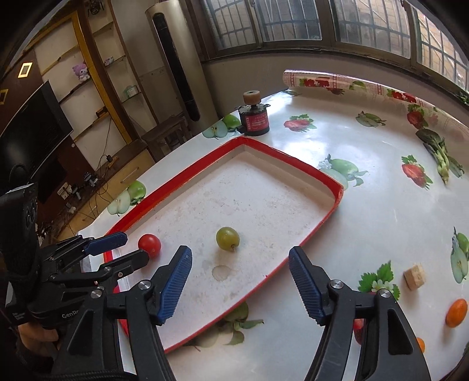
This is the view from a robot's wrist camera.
If I want to set a napkin beside the tomato located at x=150, y=245 on the side away from the green fruit located at x=227, y=239, which side of the tomato located at x=150, y=245 is that in the image, right or left?
Answer: left
Panning a tight window horizontally from the tomato located at x=150, y=245 toward the green fruit located at x=227, y=239: is that a pan to the left or right?
Answer: right
